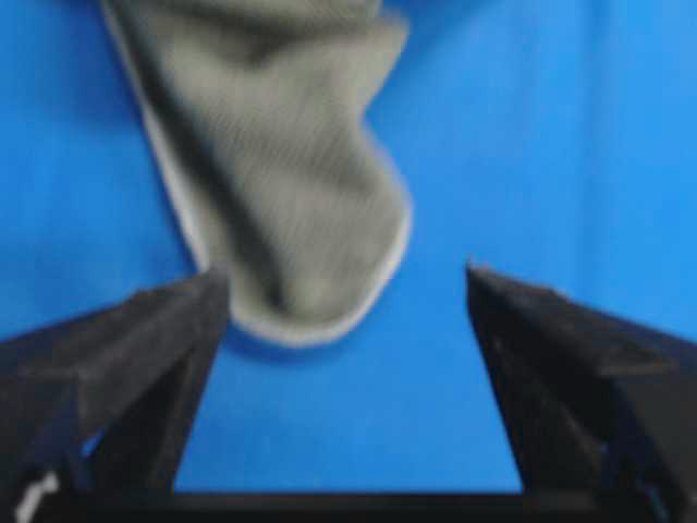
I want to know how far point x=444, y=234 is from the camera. 24 centimeters
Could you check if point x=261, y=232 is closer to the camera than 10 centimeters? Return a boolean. False
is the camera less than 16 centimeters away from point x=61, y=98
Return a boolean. False
